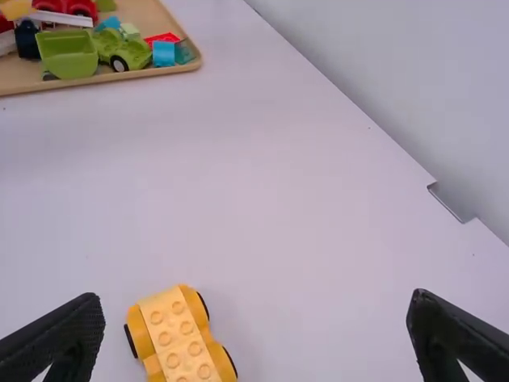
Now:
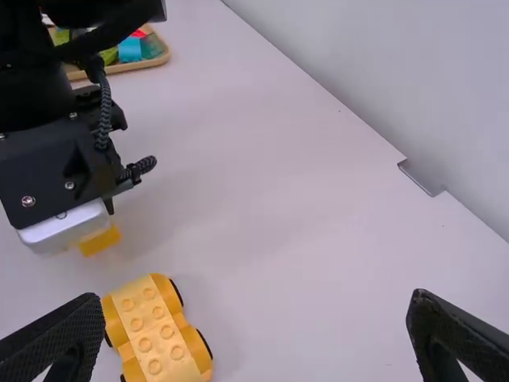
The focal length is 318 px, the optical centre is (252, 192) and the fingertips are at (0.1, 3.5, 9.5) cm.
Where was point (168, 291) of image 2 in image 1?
[195, 305]
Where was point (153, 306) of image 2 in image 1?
[181, 320]
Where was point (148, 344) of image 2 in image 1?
[175, 360]
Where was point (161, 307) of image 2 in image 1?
[189, 322]
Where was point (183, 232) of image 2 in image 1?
[209, 244]
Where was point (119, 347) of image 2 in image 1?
[145, 360]
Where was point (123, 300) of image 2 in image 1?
[152, 312]
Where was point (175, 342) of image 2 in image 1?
[203, 360]
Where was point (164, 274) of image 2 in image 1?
[192, 287]
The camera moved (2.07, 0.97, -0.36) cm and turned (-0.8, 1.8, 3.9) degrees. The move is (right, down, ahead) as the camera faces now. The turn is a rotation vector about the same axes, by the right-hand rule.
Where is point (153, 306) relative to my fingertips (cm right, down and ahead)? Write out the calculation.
Same point in image 1: (181, 320)
Lens distortion: small
Without the rotation = (181, 320) rotated by (0.8, -1.8, -3.9) degrees = (180, 321)
Disparity in x = 180 - 153 = 27 px
Pixels from centre = 180 - 252 = -72 px
Depth = (focal length * move right - pixels from centre * move ahead) / disparity = (318 * 2.07 - (-72) * (-0.36)) / 27 = (658.26 - 25.92) / 27 = 632.34 / 27 = 23.4 cm
Right of the camera = (x - centre x) * depth / focal length = (153 - 252) * 23.4 / 318 = -7.3 cm
Down from the camera = (y - centre y) * depth / focal length = (306 - 192) * 23.4 / 318 = 8.4 cm
Offset = (right, down, depth) - fingertips = (-7.3, 8.4, 23.4) - (0.1, 3.5, 9.5) = (-7.4, 4.9, 13.9) cm
Between the fingers? no
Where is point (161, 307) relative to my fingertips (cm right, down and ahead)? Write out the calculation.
Same point in image 1: (189, 322)
Lens distortion: small
Without the rotation = (189, 322) rotated by (0.8, -1.8, -3.9) degrees = (188, 322)
Disparity in x = 188 - 161 = 27 px
Pixels from centre = 188 - 252 = -64 px
Depth = (focal length * move right - pixels from centre * move ahead) / disparity = (318 * 2.07 - (-64) * (-0.36)) / 27 = (658.26 - 23.04) / 27 = 635.22 / 27 = 23.5 cm
Right of the camera = (x - centre x) * depth / focal length = (161 - 252) * 23.5 / 318 = -6.7 cm
Down from the camera = (y - centre y) * depth / focal length = (307 - 192) * 23.5 / 318 = 8.5 cm
Offset = (right, down, depth) - fingertips = (-6.7, 8.5, 23.5) - (0.1, 3.5, 9.5) = (-6.8, 5.0, 14.0) cm
Between the fingers? no
